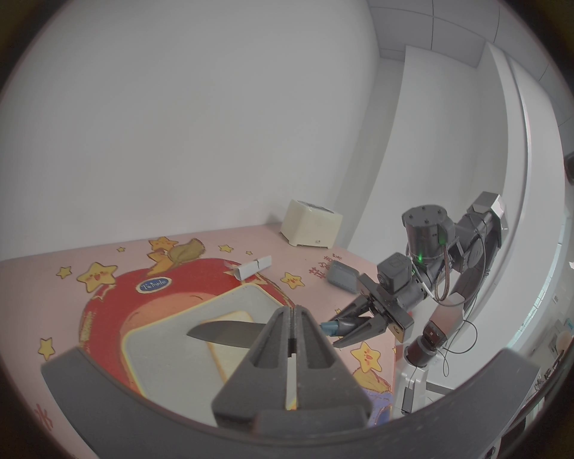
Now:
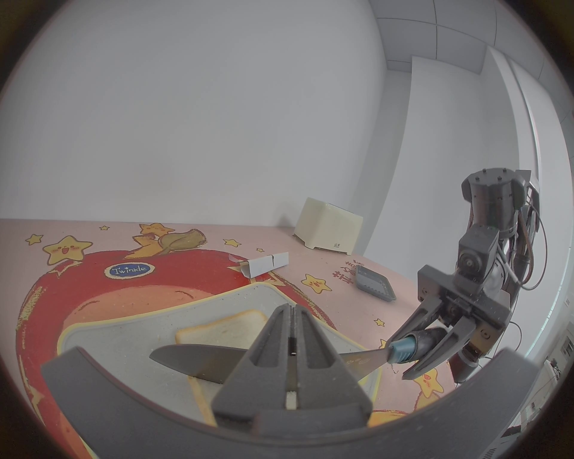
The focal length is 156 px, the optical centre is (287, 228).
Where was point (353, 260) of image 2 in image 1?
[332, 254]
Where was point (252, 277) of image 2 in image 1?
[242, 279]
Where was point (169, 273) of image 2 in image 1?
[182, 282]
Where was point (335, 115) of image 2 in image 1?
[320, 113]
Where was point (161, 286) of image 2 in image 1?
[179, 293]
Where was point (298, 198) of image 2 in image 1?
[284, 196]
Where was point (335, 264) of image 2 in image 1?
[314, 260]
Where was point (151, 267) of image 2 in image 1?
[168, 280]
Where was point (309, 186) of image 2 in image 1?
[294, 184]
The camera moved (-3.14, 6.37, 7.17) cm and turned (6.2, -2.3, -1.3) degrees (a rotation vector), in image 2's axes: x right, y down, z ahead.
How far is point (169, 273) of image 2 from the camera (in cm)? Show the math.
In image 1: (182, 282)
Lens distortion: too large to triangulate
Depth by eye: about 16.9 cm
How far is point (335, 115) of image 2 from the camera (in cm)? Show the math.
In image 1: (320, 113)
Lens distortion: too large to triangulate
Depth by eye: about 66.7 cm
